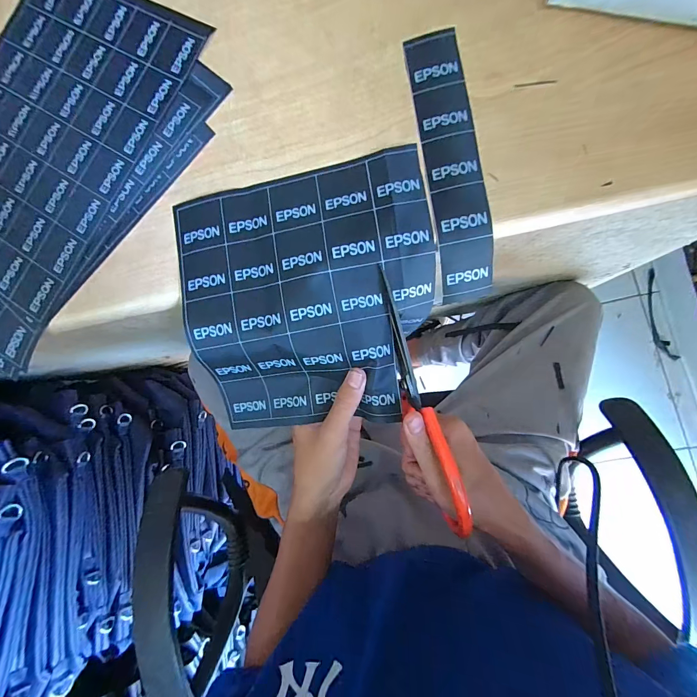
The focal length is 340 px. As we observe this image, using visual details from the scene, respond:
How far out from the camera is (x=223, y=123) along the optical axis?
28.4cm

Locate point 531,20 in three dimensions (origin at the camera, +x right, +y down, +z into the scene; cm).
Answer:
(13.3, -24.0, 24.8)

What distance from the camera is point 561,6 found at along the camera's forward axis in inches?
9.46

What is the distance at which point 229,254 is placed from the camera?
0.271m

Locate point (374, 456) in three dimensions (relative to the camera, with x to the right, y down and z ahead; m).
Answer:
(0.034, 0.144, 0.453)

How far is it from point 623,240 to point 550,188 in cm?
25.5

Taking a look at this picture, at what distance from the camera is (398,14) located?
0.264 metres

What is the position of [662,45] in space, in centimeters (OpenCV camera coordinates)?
(21.9, -21.1, 23.6)

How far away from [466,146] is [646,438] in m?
0.388

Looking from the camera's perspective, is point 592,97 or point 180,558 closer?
point 592,97

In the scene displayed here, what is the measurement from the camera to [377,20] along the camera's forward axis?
10.51 inches

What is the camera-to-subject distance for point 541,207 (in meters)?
0.237

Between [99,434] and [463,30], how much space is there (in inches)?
29.58

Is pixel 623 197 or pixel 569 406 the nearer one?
pixel 623 197

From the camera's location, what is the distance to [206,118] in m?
0.287

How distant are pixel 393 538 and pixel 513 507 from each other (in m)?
0.158

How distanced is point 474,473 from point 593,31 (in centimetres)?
33.3

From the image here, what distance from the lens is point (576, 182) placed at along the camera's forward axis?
23.4cm

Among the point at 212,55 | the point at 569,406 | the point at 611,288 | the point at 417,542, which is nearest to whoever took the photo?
the point at 212,55

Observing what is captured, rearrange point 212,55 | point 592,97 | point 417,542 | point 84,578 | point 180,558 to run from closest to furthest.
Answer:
point 592,97, point 212,55, point 417,542, point 84,578, point 180,558

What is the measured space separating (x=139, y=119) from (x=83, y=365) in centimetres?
53.4

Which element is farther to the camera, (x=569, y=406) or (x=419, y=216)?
(x=569, y=406)

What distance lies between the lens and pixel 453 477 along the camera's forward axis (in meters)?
0.237
